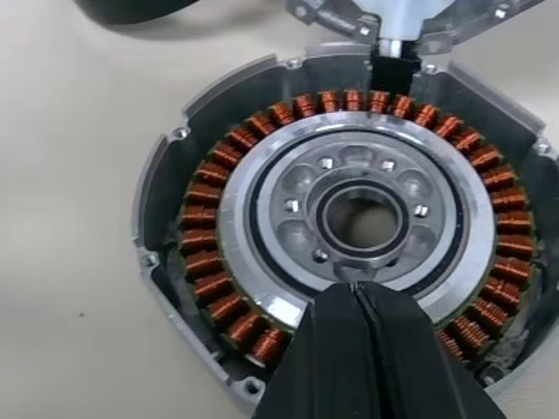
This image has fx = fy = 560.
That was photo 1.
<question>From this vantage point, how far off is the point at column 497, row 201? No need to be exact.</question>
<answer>12 cm</answer>
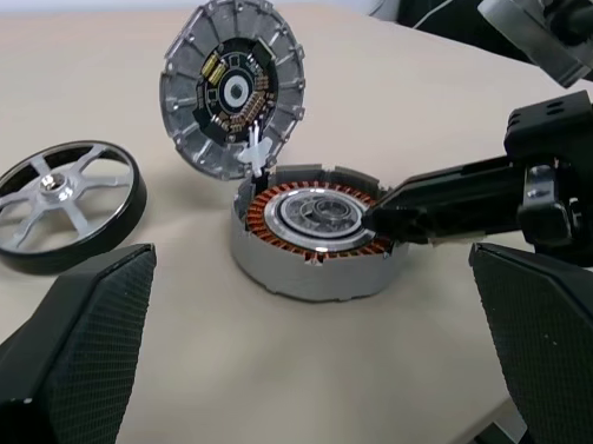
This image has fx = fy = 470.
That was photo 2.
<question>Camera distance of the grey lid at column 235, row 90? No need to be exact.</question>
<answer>24 cm</answer>
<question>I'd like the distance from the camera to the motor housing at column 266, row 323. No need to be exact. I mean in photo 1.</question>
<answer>11 cm</answer>
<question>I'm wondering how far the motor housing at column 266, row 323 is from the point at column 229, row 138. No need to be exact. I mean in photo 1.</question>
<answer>5 cm</answer>
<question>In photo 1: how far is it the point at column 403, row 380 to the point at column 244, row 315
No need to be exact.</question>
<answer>5 cm</answer>
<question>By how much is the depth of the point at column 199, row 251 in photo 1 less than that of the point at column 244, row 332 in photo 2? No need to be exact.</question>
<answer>8 cm</answer>
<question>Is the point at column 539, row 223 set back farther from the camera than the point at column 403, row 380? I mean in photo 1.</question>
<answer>yes</answer>
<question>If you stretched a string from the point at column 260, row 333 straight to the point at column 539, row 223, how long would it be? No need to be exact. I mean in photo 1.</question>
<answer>7 cm</answer>
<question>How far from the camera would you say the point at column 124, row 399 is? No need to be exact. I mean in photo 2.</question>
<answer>8 cm</answer>
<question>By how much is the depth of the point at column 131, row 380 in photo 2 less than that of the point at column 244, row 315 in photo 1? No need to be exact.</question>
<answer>3 cm</answer>
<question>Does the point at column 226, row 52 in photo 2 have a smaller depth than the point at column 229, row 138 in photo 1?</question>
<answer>no</answer>
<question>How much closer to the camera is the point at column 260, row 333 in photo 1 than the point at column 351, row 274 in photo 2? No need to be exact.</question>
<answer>10 cm</answer>
